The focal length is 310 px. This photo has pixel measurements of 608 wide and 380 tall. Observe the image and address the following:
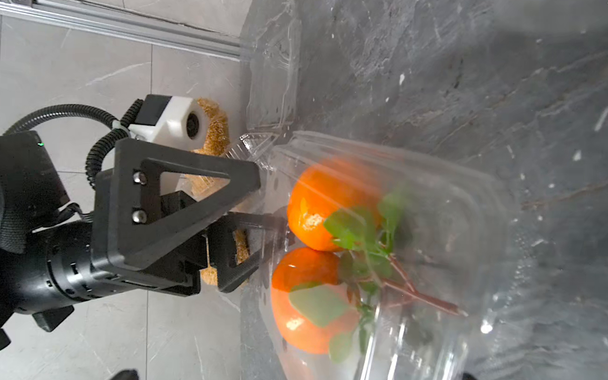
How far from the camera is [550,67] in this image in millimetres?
128

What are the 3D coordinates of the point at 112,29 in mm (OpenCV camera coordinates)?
(-374, -290, 620)

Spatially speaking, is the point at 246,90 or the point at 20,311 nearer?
the point at 20,311

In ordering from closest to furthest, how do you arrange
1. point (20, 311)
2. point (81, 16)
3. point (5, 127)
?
point (20, 311)
point (5, 127)
point (81, 16)

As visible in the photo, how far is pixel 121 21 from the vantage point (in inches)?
24.43

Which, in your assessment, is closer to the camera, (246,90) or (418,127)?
(418,127)

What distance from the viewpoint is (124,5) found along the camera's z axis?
0.611m

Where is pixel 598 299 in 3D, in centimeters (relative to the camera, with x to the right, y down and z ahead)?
(10.2, 3.6, 10.9)

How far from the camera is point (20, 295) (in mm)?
197

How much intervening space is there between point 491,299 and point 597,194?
5.8 centimetres

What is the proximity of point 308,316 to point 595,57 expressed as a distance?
0.161 meters

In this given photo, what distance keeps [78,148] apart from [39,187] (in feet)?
1.506

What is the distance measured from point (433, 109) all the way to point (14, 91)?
710mm

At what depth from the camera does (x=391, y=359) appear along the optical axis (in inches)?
7.27

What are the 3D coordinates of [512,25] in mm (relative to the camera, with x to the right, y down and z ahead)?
(91, -66, 143)

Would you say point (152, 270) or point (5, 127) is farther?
point (5, 127)

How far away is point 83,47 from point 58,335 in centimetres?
50.0

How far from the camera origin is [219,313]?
0.646m

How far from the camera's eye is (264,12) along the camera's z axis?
0.497 metres

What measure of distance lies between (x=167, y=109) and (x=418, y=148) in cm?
17.9

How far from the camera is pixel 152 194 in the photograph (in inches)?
6.54

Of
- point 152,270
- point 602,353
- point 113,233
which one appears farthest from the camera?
point 152,270

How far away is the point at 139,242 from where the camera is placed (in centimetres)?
15.0
